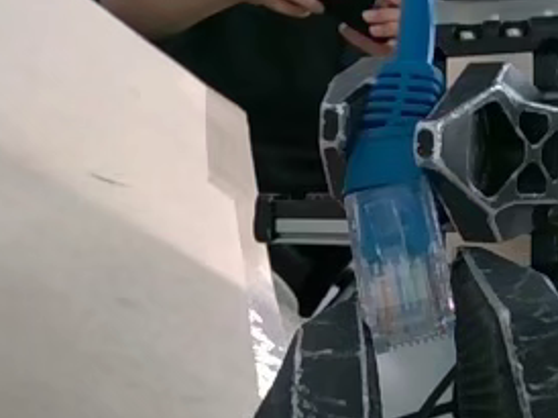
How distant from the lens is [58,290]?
292mm

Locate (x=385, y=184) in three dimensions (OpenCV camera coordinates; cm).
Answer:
(1.3, -0.3, 9.9)

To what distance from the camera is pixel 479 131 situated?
12.4 centimetres

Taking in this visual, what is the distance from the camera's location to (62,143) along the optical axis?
0.395 m

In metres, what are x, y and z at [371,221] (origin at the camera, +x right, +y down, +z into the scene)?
(0.011, 0.002, 0.097)

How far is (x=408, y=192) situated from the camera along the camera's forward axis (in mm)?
98

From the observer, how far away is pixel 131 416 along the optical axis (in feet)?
0.845

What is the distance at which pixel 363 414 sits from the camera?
67 mm

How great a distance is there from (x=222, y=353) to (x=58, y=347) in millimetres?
81

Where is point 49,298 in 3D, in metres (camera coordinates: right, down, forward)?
(-0.079, 0.032, 0.285)

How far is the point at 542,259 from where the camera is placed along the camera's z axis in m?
0.178

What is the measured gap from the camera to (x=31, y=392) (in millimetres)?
239

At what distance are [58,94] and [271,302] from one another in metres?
0.162

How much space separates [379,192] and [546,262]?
3.72 inches

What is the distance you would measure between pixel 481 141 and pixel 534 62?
0.152ft

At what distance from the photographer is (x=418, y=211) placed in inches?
3.82

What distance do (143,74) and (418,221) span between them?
0.514m
